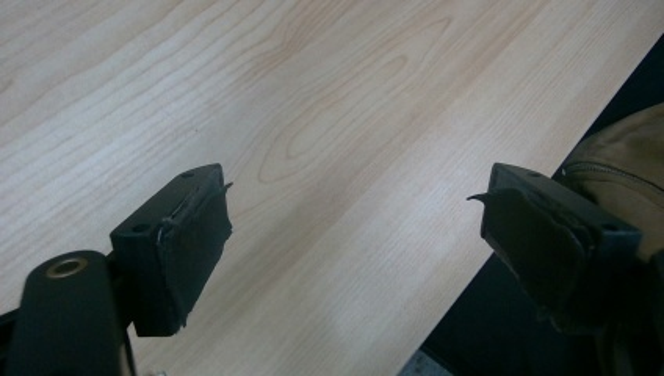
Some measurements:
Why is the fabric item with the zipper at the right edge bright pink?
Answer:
It isn't pink; the fabric item with the zipper is brown.
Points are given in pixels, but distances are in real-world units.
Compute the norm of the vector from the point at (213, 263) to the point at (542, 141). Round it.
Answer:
23 cm
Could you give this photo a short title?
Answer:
Open gripper above a bare tabletop
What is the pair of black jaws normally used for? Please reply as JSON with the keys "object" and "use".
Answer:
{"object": "gripper jaws", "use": "grasping and holding objects"}
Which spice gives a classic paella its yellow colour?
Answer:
Saffron
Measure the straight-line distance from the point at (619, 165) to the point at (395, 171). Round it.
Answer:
23 cm
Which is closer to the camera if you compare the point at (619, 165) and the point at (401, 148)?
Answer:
the point at (401, 148)
